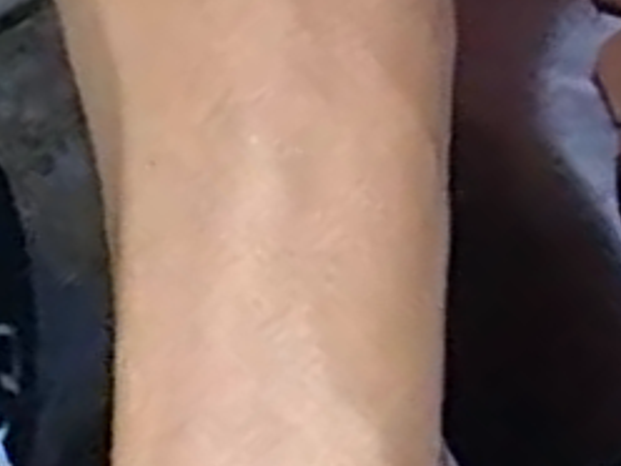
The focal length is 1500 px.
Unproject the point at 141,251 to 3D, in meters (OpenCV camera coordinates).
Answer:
(-0.026, 0.003, 0.243)

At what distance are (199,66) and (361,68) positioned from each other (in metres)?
0.025

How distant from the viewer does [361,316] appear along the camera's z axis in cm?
24.1

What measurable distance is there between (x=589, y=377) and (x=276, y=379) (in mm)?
500

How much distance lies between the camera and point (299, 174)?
237 millimetres

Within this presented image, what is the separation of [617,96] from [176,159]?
21.59 inches

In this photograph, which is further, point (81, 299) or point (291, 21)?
point (81, 299)

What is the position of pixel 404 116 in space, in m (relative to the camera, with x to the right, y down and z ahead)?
(0.015, -0.019, 0.243)

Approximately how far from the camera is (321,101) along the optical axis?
0.238m

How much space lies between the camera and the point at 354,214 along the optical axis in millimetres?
241

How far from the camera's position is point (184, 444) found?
0.786 ft

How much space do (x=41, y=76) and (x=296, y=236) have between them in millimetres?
467

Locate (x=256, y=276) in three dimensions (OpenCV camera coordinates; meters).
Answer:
(-0.008, 0.007, 0.237)

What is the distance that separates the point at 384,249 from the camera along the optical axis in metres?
0.243

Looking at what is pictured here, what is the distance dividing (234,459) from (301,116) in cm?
5.4

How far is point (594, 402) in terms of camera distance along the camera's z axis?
0.713m

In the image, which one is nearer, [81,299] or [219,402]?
[219,402]

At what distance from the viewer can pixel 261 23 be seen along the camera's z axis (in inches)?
9.23

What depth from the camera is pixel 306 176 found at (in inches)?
9.36
